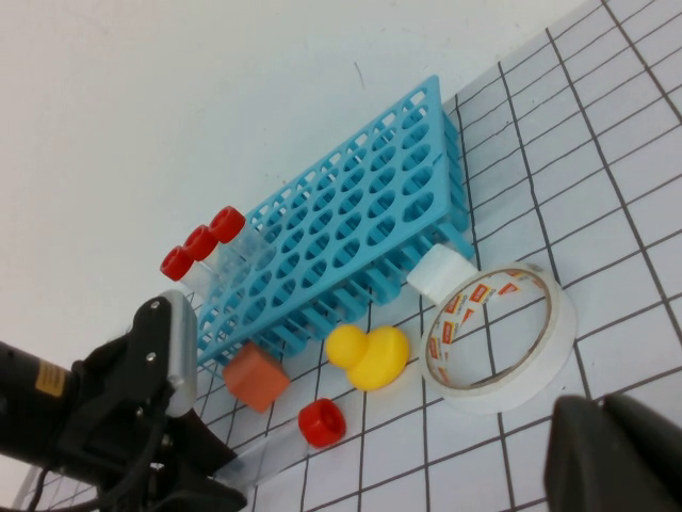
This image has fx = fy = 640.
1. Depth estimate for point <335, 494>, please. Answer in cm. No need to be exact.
Somewhere near 38 centimeters.
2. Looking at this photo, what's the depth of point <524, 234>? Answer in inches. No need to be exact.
I'd say 16 inches.
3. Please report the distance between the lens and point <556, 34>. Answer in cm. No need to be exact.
54 centimeters, roughly.
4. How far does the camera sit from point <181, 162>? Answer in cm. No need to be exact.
Point <181, 162> sits about 69 centimeters away.
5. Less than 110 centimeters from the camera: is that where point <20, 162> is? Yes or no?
yes
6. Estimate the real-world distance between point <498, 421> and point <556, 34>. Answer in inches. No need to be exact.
14 inches
